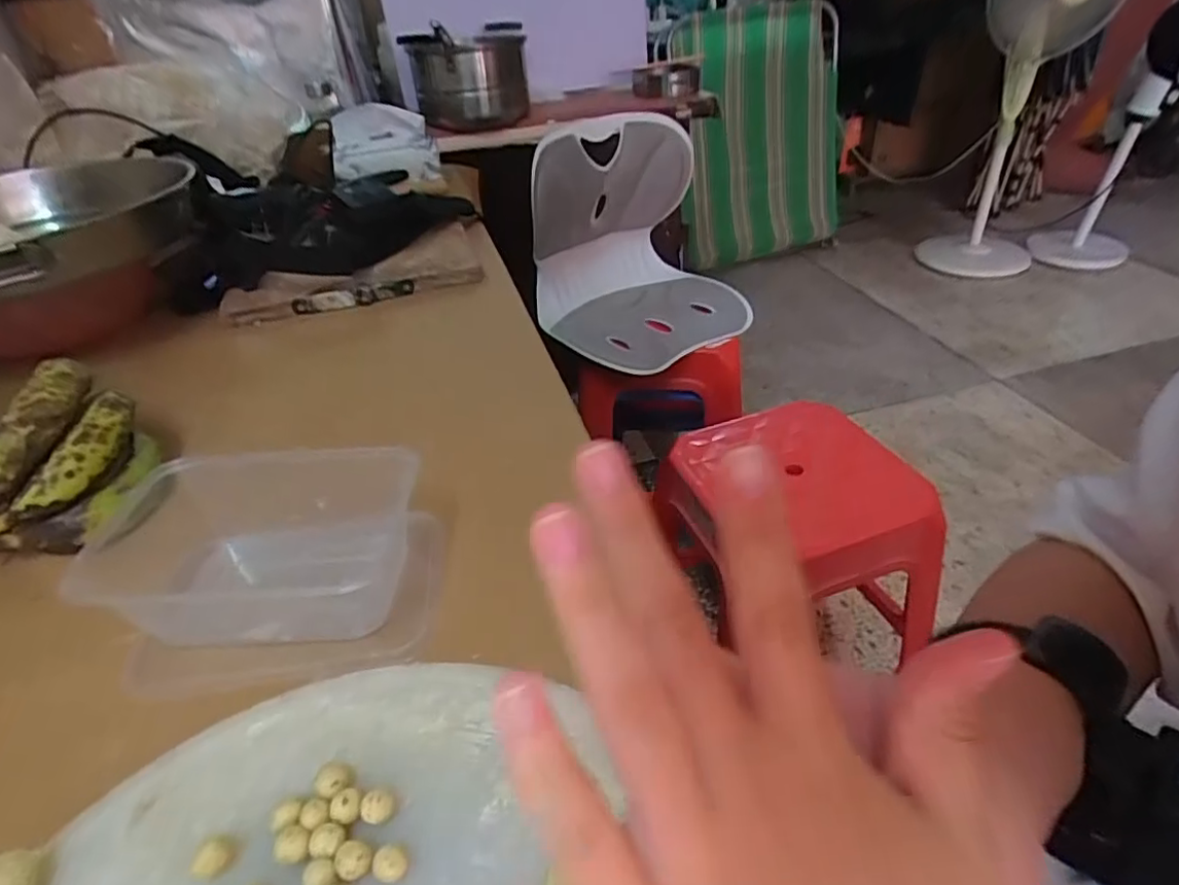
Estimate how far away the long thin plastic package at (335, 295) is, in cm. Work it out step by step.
Edges: (219, 308), (479, 267)
Physical size: about 30.6 cm
Size in the image = sqrt((479 - 219)^2 + (308 - 267)^2) = 263 px
Focal length: about 640 px
Depth = focal length * physical size / size in the image = 640 * 30.6 / 263 = 74.5 cm
